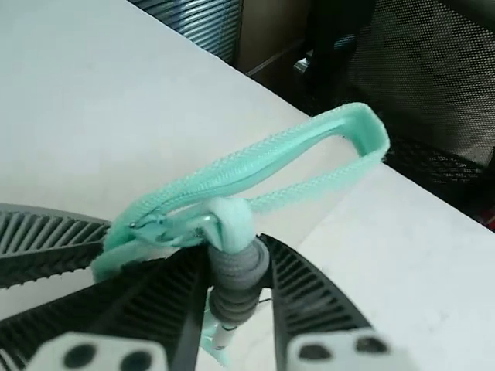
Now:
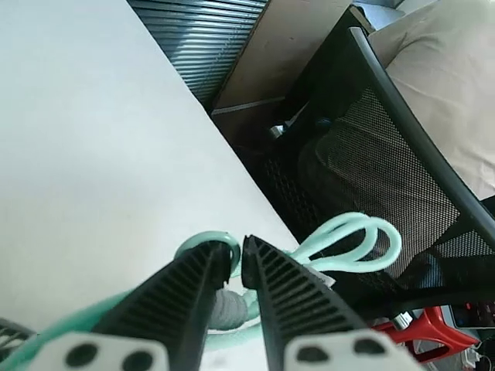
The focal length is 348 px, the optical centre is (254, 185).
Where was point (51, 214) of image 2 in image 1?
[137, 186]
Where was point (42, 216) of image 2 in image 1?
[130, 189]
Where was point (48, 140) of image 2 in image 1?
[112, 126]
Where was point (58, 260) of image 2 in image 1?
hidden
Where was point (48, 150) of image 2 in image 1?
[115, 134]
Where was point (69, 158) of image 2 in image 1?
[136, 136]
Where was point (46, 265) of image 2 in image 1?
hidden
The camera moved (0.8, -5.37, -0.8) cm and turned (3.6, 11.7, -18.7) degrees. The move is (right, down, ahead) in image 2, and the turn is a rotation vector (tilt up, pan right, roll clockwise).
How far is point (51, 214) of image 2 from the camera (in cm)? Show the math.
In image 1: (137, 186)
Lens distortion: small
Without the rotation = (137, 186) rotated by (-3.6, -11.7, 18.7) degrees = (55, 155)
Parallax in y = 155 - 214 = -59 px
Pixels from centre = 155 - 185 = -30 px
Depth = (focal length * move down - pixels from centre * move ahead) / parallax = (348 * (-5.37) - (-30) * (-0.8)) / (-59) = (-1868.76 - 24) / (-59) = -1892.76 / (-59) = 32.1 cm
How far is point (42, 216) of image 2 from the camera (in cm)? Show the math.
In image 1: (130, 189)
Lens distortion: small
Without the rotation = (130, 189) rotated by (-3.6, -11.7, 18.7) degrees = (46, 156)
Parallax in y = 156 - 216 = -60 px
Pixels from centre = 156 - 185 = -29 px
Depth = (focal length * move down - pixels from centre * move ahead) / parallax = (348 * (-5.37) - (-29) * (-0.8)) / (-60) = (-1868.76 - 23.2) / (-60) = -1891.96 / (-60) = 31.5 cm
